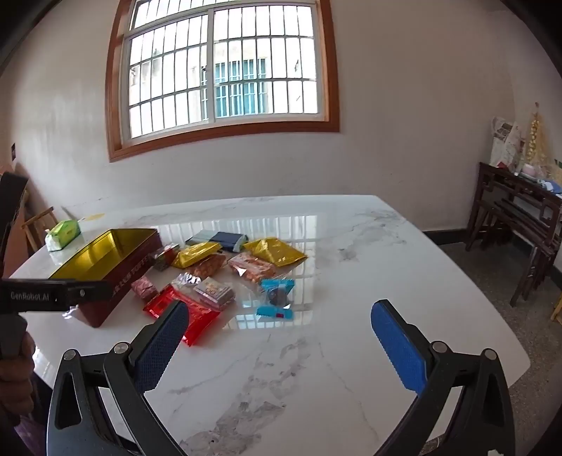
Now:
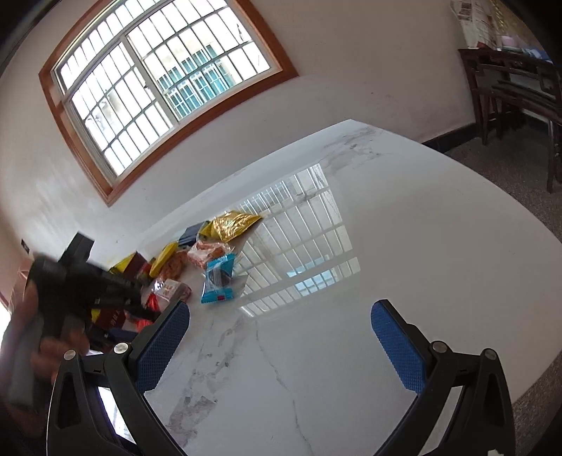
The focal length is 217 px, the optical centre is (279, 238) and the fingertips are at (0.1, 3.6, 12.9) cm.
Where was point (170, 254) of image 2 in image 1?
[209, 252]
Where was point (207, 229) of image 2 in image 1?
[251, 245]
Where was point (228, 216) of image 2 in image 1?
[277, 244]
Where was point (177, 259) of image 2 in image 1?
[215, 260]
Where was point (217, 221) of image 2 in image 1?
[267, 243]
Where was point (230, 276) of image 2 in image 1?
[287, 298]
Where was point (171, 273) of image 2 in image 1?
[207, 271]
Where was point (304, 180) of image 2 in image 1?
[342, 239]
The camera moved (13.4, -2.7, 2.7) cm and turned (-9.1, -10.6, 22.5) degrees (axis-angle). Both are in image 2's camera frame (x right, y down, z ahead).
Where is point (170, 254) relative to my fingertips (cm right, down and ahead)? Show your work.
Match in image 1: (209, 252)
Lens distortion: too large to triangulate
Depth ≈ 31.8 cm
Right of the camera ≈ -17.6 cm
Down from the camera ≈ 2.5 cm
From the fingertips = (right, down, depth) - fingertips = (-17.6, 2.5, 31.8) - (0.1, 3.6, 12.9) = (-17.7, -1.1, 18.9) cm
Between the fingers? no
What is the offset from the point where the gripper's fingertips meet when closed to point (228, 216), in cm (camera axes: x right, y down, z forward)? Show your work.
Match in image 1: (277, 244)
Lens distortion: small
With the camera's turn undone = (277, 244) rotated by (9.1, 10.6, -22.5) degrees = (312, 202)
Shift in x = 312 - 228 = 84 px
Pixels from centre = 312 - 279 = 33 px
Depth = (focal length * move right - pixels from centre * move ahead) / shift = (217 * 13.4 - 33 * 2.7) / 84 = (2907.8 - 89.1) / 84 = 2818.7 / 84 = 33.6 cm
Right of the camera ≈ -8.2 cm
Down from the camera ≈ -3.4 cm
From the fingertips = (right, down, depth) - fingertips = (-8.2, -3.4, 33.6) - (0.1, 3.6, 12.9) = (-8.3, -7.0, 20.7) cm
Between the fingers? no
